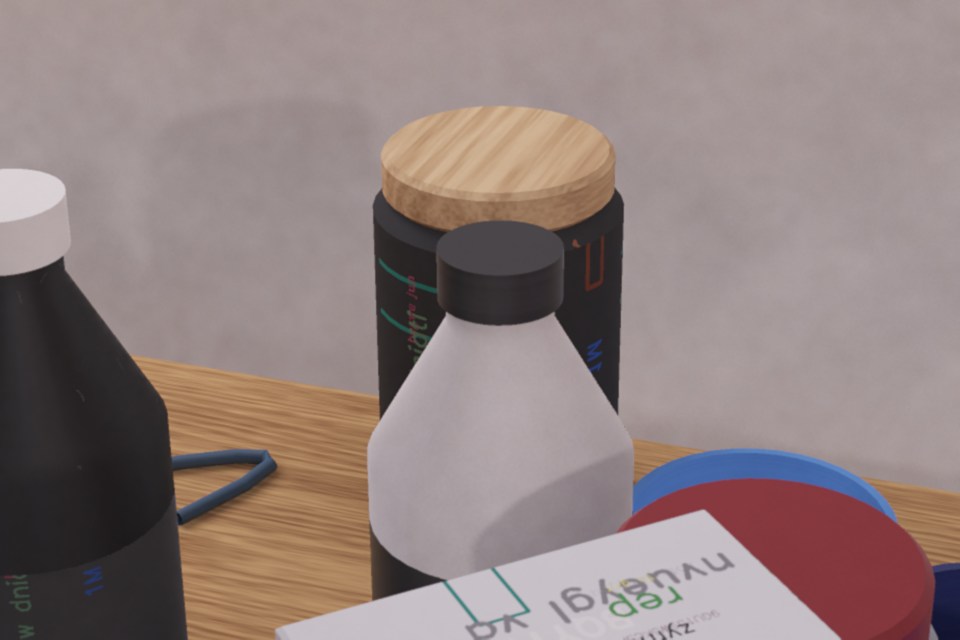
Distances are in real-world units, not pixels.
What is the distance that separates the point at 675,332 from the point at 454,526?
1.586 feet

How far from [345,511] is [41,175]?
0.873 feet

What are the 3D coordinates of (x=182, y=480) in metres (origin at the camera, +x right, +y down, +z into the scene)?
(-0.106, 0.057, 0.739)

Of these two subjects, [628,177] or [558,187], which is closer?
[558,187]

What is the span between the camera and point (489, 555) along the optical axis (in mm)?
489

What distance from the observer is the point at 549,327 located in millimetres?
491

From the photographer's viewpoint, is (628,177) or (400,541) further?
(628,177)

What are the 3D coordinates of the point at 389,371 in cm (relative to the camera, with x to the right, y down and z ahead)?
(-3.0, 1.7, 68.0)

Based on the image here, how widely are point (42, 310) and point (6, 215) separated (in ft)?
0.080

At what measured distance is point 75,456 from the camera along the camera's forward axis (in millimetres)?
473

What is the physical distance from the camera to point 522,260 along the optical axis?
1.579ft

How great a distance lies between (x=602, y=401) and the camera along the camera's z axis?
0.505 m

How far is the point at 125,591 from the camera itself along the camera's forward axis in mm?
493

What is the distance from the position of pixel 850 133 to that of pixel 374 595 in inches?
17.12

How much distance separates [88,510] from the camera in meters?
0.477

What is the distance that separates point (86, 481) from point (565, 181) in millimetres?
217

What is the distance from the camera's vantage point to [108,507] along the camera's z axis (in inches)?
18.91

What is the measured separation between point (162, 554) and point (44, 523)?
3.8 cm

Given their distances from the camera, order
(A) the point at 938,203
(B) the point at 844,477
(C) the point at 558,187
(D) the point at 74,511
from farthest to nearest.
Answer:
(A) the point at 938,203 → (B) the point at 844,477 → (C) the point at 558,187 → (D) the point at 74,511

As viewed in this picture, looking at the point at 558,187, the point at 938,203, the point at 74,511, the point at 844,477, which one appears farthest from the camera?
the point at 938,203

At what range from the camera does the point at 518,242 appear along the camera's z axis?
1.607 feet

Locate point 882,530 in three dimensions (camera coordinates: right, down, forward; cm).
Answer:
(8.4, 4.4, 43.3)

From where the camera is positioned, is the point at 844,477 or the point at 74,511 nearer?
the point at 74,511
